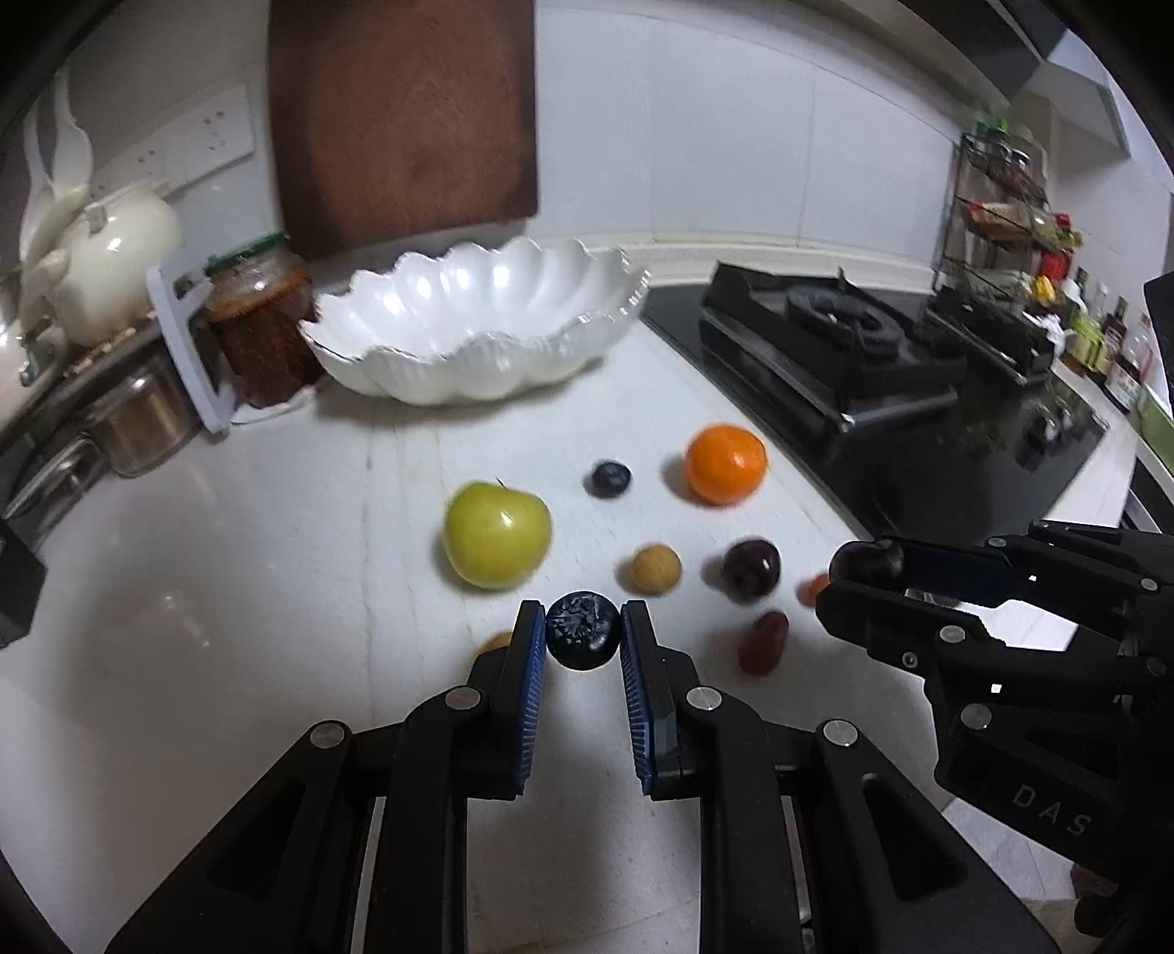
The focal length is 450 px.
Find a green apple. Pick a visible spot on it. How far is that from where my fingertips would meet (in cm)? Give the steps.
Where the fingertips would meet: at (580, 615), depth: about 13.1 cm
Green apple: at (497, 533), depth: about 17.5 cm
Forward = object depth - fingertip depth = 17.5 - 13.1 = 4.4 cm
Right of the fingertips: about -3.3 cm
Down from the fingertips: about -2.1 cm
Total distance = sqrt(forward^2 + right^2 + down^2) = sqrt(4.4^2 + (-3.3)^2 + (-2.1)^2) = 5.9 cm
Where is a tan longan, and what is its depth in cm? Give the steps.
Location: (646, 569)
Opposite edges: (632, 586), (676, 553)
Size in the image = sqrt((676 - 632)^2 + (586 - 553)^2) = 55 px
Real size: about 2.4 cm
Distance = focal length * real size / size in the image = 450 * 2.4 / 55 = 19.6 cm
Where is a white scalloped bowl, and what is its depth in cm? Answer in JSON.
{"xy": [478, 323], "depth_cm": 40.4}
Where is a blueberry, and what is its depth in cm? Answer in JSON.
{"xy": [582, 630], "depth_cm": 11.3}
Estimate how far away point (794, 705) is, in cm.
15.6
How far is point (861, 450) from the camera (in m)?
0.263
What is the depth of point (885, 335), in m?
0.311
